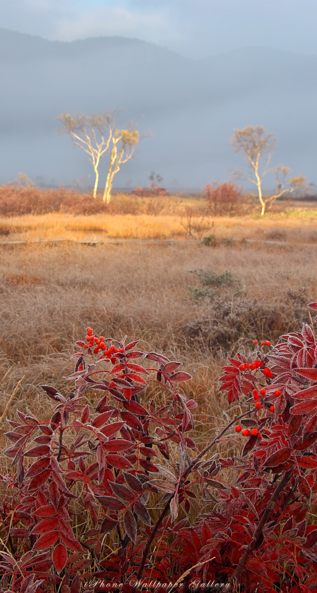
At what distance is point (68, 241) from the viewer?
26.0 feet

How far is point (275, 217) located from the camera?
24.0 metres

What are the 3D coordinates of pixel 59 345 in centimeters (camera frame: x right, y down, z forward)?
(-81, 40, 303)

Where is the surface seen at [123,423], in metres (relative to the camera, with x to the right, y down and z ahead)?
(-0.06, 0.22, 0.65)

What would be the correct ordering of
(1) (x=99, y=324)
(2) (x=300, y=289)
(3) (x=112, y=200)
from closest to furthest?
(1) (x=99, y=324), (2) (x=300, y=289), (3) (x=112, y=200)

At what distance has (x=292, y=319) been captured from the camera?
341cm

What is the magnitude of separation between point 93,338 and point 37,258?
553cm

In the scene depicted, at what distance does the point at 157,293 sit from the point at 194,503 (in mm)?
2873

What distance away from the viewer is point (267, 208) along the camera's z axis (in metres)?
31.0

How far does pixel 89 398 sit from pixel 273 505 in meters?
1.61

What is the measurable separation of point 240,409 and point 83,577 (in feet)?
4.24

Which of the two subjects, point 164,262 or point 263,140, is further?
point 263,140

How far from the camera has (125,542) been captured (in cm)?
89

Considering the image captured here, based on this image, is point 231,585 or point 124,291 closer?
point 231,585

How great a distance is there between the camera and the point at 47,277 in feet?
16.1

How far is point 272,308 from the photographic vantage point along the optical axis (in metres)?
3.54

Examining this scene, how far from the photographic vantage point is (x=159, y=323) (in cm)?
331

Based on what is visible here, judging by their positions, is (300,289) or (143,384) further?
(300,289)

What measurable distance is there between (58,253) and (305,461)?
6.30 m

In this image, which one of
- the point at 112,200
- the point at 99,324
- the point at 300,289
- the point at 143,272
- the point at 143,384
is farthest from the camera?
the point at 112,200

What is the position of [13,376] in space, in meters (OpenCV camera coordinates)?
(-0.91, 0.51, 2.34)

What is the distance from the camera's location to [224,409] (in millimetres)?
2078

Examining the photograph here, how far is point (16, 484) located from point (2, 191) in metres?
18.2
